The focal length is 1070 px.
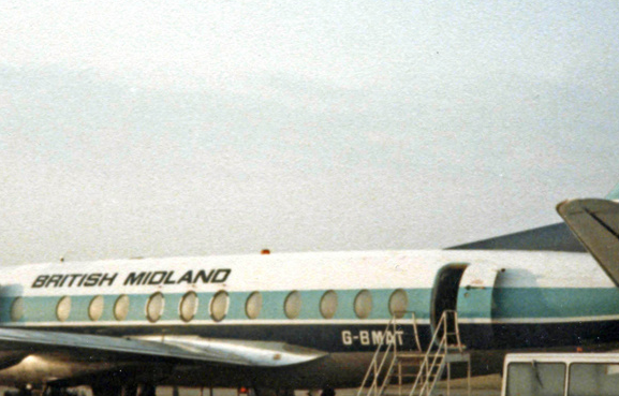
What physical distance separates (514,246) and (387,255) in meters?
2.60

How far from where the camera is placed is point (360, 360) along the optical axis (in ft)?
71.8

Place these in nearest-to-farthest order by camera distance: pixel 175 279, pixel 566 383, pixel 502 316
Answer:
pixel 566 383, pixel 502 316, pixel 175 279

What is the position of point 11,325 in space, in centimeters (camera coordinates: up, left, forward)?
(-323, 753, 2664)

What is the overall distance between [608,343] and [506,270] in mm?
2308

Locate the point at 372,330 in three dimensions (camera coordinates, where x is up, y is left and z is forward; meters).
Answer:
(-2.67, -1.28, 21.68)

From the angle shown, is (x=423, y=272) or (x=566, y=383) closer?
(x=566, y=383)

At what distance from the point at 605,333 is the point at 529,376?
3.77 metres

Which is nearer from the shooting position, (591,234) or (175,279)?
(591,234)

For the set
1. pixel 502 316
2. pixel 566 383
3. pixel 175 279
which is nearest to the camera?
pixel 566 383

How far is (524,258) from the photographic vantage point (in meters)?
21.2

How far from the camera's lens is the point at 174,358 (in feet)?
69.7

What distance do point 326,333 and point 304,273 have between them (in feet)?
5.22

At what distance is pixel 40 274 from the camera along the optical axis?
27.3 metres

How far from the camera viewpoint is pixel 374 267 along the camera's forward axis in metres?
22.3

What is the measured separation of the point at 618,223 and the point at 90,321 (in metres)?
13.5

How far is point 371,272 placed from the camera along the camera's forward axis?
72.9ft

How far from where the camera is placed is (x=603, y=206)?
1573 cm

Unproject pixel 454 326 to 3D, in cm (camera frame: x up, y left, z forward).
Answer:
(-252, -282, 2098)

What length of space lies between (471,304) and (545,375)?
4293 millimetres

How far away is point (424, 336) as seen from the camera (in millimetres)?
21188

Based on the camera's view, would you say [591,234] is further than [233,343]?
No

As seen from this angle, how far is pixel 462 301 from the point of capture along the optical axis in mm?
20780
